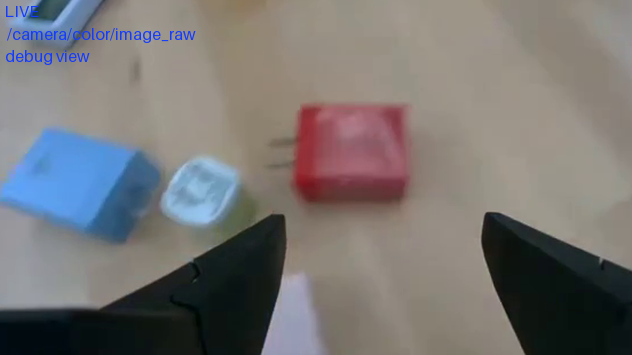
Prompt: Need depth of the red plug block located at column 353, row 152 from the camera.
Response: 18.1 cm

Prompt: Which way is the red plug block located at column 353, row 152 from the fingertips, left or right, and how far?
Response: left by 1.1 cm

